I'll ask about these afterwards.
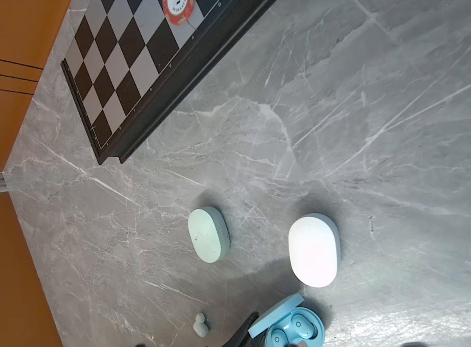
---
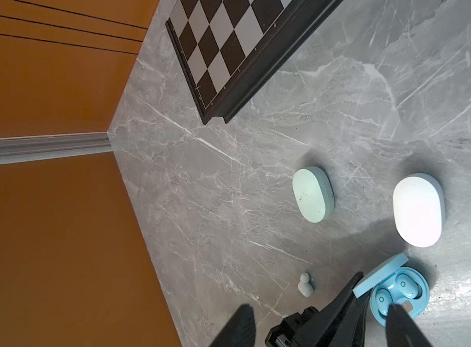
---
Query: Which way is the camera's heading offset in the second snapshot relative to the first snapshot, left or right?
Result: Left
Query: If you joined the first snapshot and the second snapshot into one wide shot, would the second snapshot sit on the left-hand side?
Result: Yes
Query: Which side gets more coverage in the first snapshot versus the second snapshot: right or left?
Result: Right
